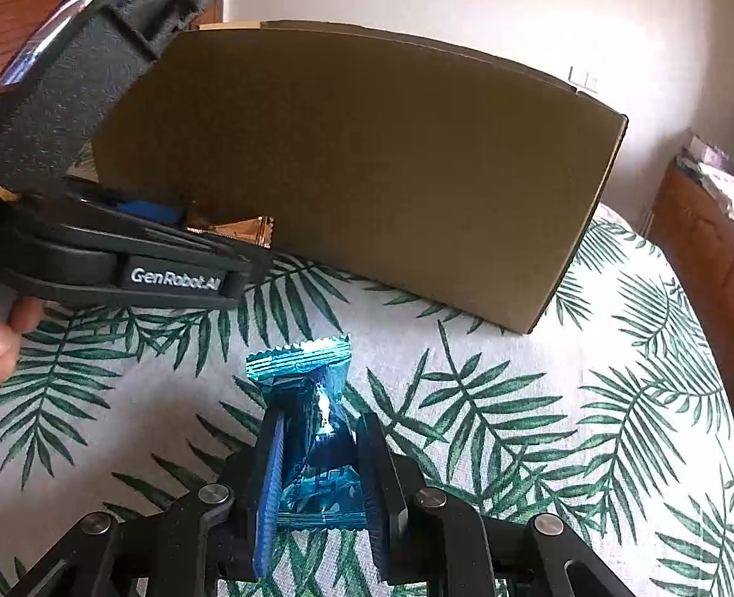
depth reading for the point at column 340, row 138 (centimeters) ... 16.2
viewer distance to the point at column 307, row 535 (centimeters) ... 10.7
nearest pick (the point at column 489, row 268, the point at column 40, row 504) ... point at column 40, row 504
which nearer the point at column 595, row 481 or the point at column 588, row 405 ... point at column 595, row 481
